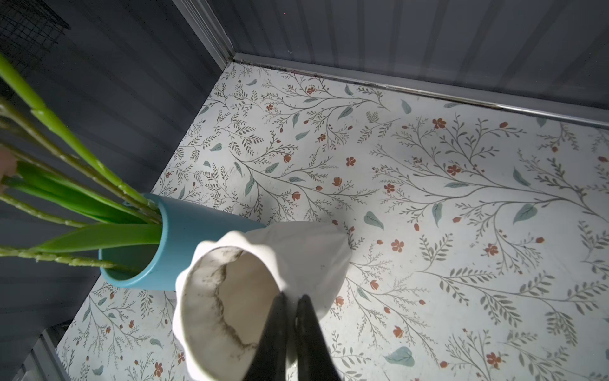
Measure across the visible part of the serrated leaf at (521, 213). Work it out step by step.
Physical span ≈ 2.9 cm
Opposite edges: (513, 219), (534, 207)
Span in the image = √((534 − 513)² + (219 − 207)²) = 24 px
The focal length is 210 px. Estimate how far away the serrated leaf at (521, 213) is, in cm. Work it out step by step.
Depth = focal length × physical span ÷ span in the image = 210 × 2.9 ÷ 24 = 25.4 cm
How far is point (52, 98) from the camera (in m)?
0.36
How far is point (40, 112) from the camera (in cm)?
9.4
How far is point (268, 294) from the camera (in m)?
0.14
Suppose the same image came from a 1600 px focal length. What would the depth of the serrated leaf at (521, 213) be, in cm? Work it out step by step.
Depth = focal length × physical span ÷ span in the image = 1600 × 2.9 ÷ 24 = 193.3 cm
